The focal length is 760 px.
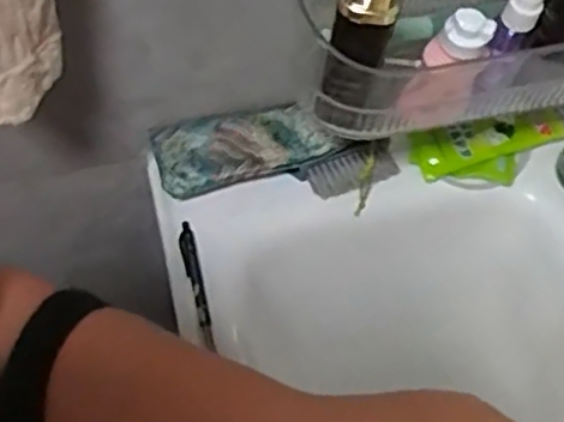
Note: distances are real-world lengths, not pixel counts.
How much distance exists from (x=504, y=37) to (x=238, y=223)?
306 mm

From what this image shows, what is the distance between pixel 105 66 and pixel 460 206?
14.76 inches

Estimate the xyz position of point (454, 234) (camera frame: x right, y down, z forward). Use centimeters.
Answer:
(17.2, 2.3, 77.9)

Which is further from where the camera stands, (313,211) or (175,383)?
(313,211)

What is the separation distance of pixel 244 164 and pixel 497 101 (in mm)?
232

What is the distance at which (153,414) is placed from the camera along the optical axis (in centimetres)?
29.2

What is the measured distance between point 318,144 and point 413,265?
17.3 cm

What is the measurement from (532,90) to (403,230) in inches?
9.42

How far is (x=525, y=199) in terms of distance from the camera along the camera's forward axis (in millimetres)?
757

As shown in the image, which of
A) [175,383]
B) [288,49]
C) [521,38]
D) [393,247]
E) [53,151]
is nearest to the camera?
[175,383]

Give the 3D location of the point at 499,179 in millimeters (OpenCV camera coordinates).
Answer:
(213, -32, 763)

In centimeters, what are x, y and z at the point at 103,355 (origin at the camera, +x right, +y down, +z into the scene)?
(-7.4, 6.0, 30.8)

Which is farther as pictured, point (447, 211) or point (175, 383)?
point (447, 211)

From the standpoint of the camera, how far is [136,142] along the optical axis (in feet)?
2.37

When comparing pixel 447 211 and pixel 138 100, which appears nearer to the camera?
pixel 138 100

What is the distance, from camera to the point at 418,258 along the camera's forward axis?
789 millimetres

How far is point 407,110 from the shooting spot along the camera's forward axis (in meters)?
0.57

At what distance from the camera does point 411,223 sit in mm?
782

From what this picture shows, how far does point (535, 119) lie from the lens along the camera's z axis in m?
0.77

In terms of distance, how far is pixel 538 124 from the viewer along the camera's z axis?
30.39 inches

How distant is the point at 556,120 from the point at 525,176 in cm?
6.8

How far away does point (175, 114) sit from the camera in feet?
2.31

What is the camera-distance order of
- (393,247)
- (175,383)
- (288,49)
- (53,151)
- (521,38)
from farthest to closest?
1. (393,247)
2. (53,151)
3. (288,49)
4. (521,38)
5. (175,383)
